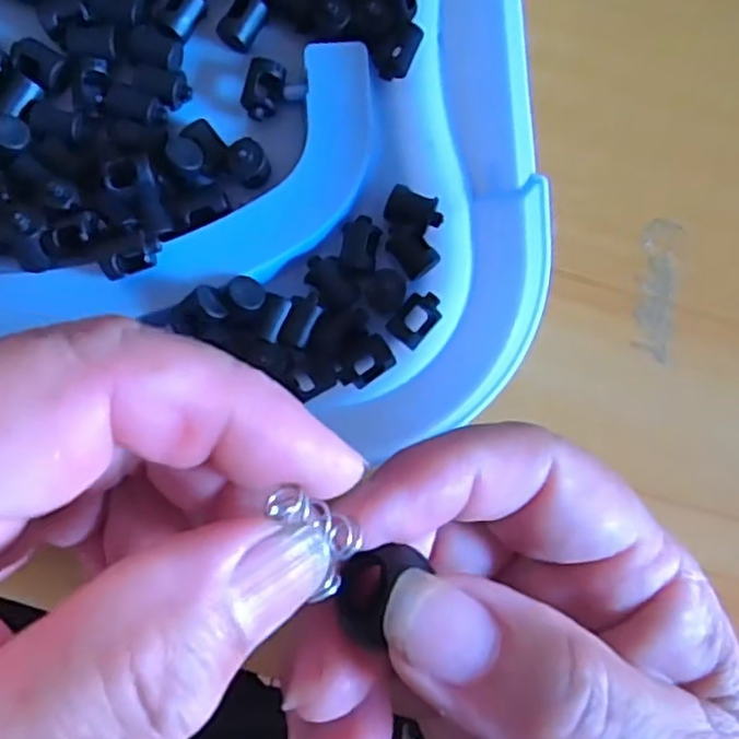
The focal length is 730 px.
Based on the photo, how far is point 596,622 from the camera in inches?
5.46

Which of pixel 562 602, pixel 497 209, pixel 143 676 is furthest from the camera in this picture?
pixel 497 209

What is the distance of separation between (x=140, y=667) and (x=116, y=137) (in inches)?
5.65

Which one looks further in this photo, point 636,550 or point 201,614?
point 636,550

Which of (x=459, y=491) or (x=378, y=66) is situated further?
(x=378, y=66)

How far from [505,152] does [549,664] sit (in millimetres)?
117

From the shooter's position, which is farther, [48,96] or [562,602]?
[48,96]

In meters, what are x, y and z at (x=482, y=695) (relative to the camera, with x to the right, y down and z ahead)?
(0.017, 0.050, 0.113)

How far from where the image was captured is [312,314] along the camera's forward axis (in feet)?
0.61

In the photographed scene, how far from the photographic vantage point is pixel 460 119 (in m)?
0.18

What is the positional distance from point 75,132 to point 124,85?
0.02 meters

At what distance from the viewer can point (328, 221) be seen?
0.621 ft

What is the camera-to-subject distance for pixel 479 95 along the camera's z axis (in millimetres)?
178

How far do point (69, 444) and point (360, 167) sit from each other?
0.12 metres

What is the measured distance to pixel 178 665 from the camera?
3.58 inches

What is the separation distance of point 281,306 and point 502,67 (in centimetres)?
8.0

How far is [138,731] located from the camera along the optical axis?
8.8 centimetres

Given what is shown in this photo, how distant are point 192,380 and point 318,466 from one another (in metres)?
0.02

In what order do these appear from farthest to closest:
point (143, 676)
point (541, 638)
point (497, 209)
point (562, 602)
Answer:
point (497, 209) → point (562, 602) → point (541, 638) → point (143, 676)

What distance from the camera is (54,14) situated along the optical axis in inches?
7.51

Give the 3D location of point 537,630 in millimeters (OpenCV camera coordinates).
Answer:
(27, 42, 117)

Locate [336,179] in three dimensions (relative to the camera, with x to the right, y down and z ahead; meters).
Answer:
(-0.009, -0.049, 0.190)

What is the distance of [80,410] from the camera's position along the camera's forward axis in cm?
8.8
